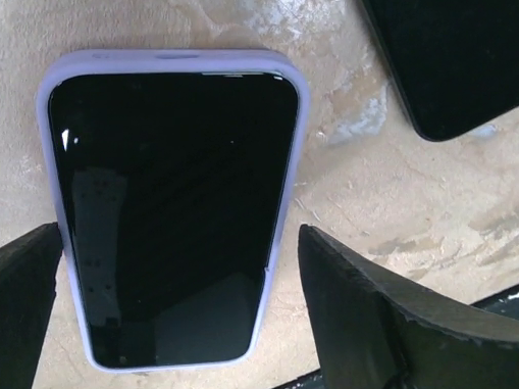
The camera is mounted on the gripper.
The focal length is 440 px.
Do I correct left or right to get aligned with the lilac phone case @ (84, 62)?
left
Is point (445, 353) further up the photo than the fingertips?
no
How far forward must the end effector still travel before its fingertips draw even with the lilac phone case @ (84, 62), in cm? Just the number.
1.2
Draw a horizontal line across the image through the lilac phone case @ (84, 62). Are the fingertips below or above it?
below
